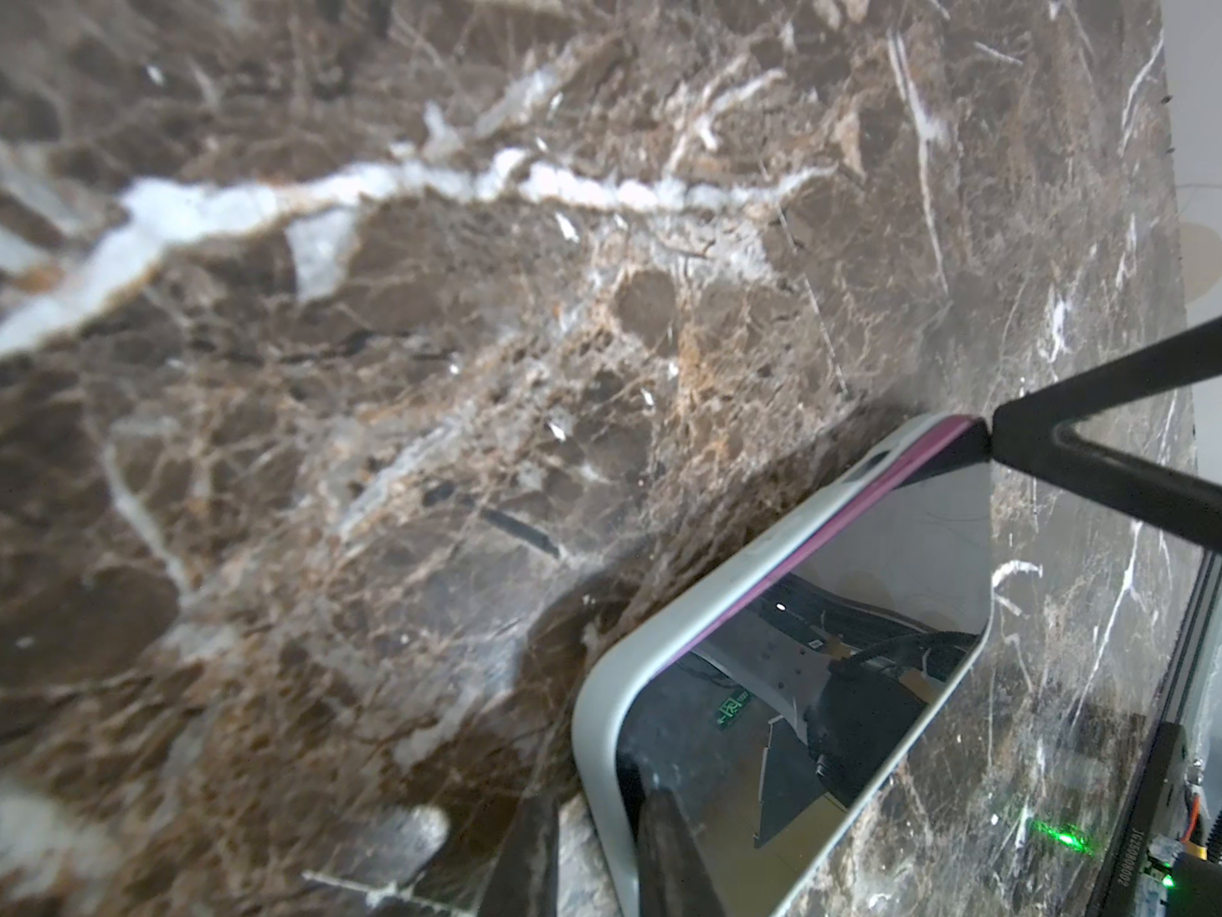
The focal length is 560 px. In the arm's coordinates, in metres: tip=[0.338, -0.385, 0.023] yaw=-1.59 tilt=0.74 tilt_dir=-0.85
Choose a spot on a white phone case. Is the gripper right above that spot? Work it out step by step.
White phone case: pixel (597, 722)
Where the gripper would land: (591, 827)
Gap right in the picture ~ 0.000 m
Gap up in the picture ~ 0.017 m
Picture right, in the arm's axes = (cos(yaw), sin(yaw)) = (cos(-1.59), sin(-1.59)) = (-0.019, -1.000)
Picture up, in the arm's axes = (-sin(yaw), cos(yaw)) = (1.000, -0.019)
Move = gap right * picture right + gap up * picture up = 0.000 * (-0.019, -1.000) + 0.017 * (1.000, -0.019) = (0.017, 0.000) m
Goal = tip + move = (0.338, -0.385) + (0.017, 0.000) = (0.355, -0.385) m
Length of the move = sqrt(0.017**2 + 0.000**2) = 0.017 m
Lined up (within 0.02 m)? 0.017 < 0.02, so yes
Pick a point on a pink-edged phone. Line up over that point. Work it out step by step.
Pink-edged phone: pixel (825, 662)
Where the gripper would land: (591, 827)
Gap right in the picture ~ 0.060 m
Gap up in the picture ~ 0.017 m
Picture right, in the arm's axes = (cos(yaw), sin(yaw)) = (cos(-1.59), sin(-1.59)) = (-0.019, -1.000)
Picture up, in the arm's axes = (-sin(yaw), cos(yaw)) = (1.000, -0.019)
Move = gap right * picture right + gap up * picture up = 0.060 * (-0.019, -1.000) + 0.017 * (1.000, -0.019) = (0.016, -0.060) m
Goal = tip + move = (0.338, -0.385) + (0.016, -0.060) = (0.354, -0.445) m
Length of the move = sqrt(0.016**2 + (-0.060)**2) = 0.062 m
Already lined up (within 0.02 m)? 0.062 >= 0.02, so no
